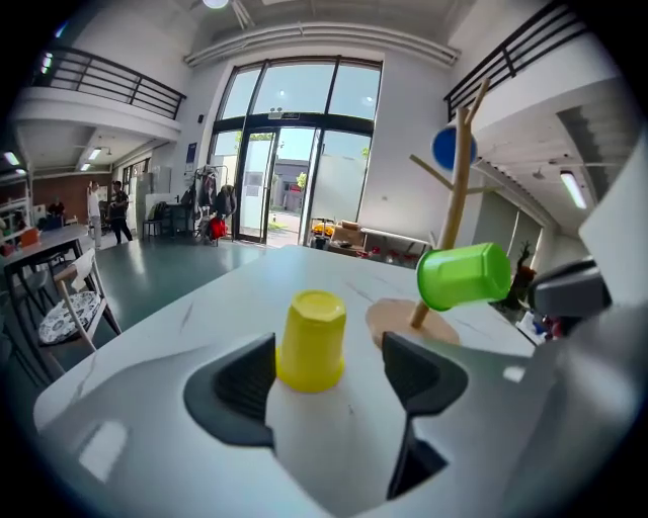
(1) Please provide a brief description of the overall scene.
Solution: A gripper is positioned over a pale table on which a cup stands, with a branched stand holding further cups beside it. Behind the table is a spacious, high-ceilinged room with tall glass doors, railed upper levels and people in the background.
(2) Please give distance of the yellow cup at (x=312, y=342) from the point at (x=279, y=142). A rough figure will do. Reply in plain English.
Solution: Around 3.6 m.
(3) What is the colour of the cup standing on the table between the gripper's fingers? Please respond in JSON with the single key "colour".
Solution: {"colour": "yellow"}
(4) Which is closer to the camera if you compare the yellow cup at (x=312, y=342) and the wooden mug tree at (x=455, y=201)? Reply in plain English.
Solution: I'd say the yellow cup.
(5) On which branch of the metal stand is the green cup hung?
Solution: The stand appears wooden, not metal.
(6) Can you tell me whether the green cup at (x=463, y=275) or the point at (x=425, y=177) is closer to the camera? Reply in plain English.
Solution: The green cup at (x=463, y=275), by the look of it.
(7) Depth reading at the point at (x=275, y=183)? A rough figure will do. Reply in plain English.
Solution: The camera is 2.8 m from the point at (x=275, y=183).
